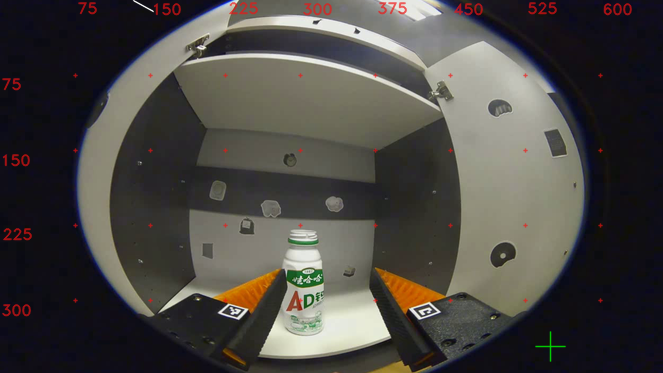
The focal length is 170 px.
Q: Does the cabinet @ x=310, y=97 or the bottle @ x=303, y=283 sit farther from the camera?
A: The farther one is the cabinet.
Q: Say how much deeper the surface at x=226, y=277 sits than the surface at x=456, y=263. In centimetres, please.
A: About 10.3cm further away.
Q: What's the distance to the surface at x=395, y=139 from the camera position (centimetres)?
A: The camera is 38.8cm from the surface at x=395, y=139.
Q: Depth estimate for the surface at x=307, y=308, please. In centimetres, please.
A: Roughly 15.9cm from the viewpoint.
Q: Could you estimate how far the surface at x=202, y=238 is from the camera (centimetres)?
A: It's about 28.6cm away.
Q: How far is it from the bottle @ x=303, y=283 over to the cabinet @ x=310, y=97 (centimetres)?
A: ~30.7cm
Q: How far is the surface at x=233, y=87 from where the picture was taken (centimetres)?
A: 19.7cm.
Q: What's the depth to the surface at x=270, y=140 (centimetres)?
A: 37.2cm.
